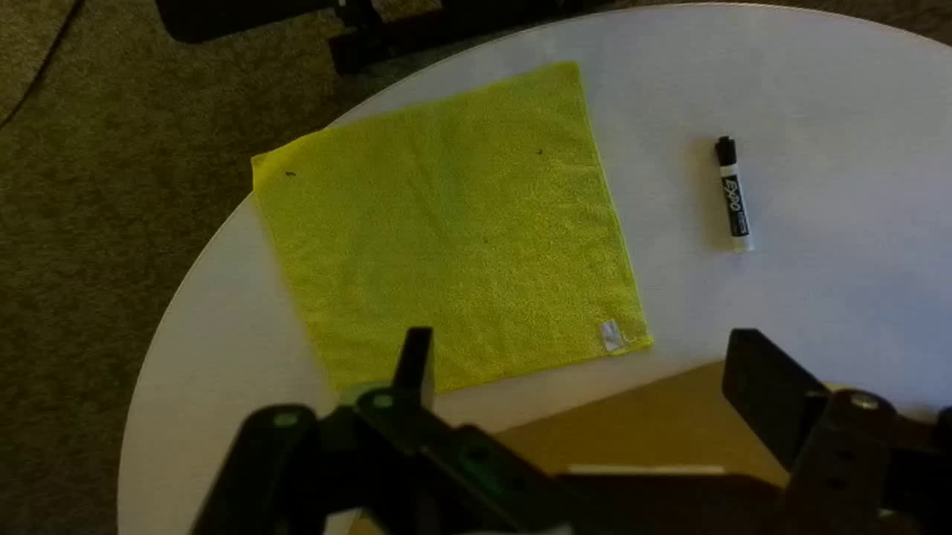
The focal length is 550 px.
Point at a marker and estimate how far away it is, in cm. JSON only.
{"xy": [725, 147], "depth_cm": 55.6}
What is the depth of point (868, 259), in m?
0.581
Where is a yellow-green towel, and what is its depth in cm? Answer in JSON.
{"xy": [434, 203], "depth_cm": 58.7}
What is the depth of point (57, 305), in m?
1.463
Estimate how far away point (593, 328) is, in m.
0.618
